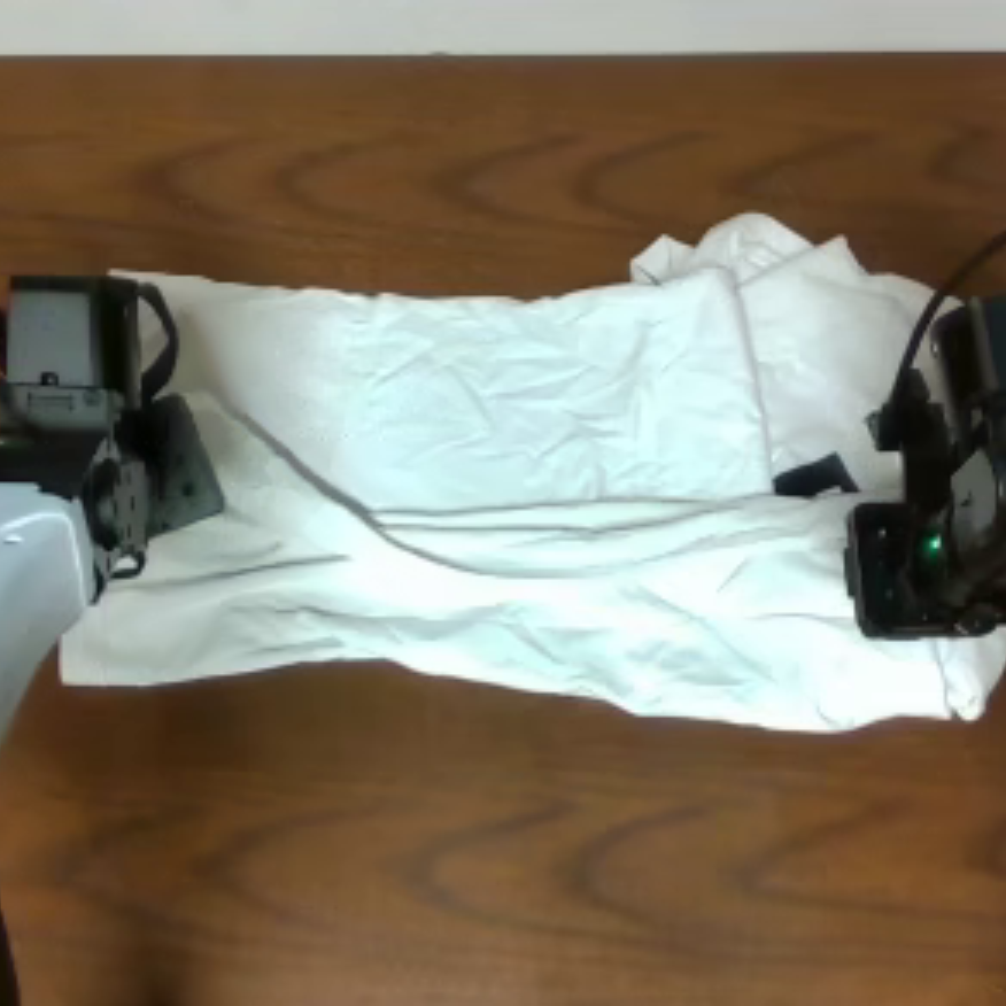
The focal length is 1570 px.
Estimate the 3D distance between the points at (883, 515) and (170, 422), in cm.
36.8
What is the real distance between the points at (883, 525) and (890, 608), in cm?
4.3
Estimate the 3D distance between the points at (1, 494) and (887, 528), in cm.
43.2
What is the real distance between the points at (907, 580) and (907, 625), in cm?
2.3
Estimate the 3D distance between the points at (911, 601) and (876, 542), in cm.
3.4
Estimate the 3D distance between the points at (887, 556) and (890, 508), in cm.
2.6
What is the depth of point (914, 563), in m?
0.78
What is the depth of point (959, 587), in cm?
75.9
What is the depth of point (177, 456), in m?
0.82
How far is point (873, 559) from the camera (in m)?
0.79
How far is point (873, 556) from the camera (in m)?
0.79
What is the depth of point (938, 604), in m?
0.79
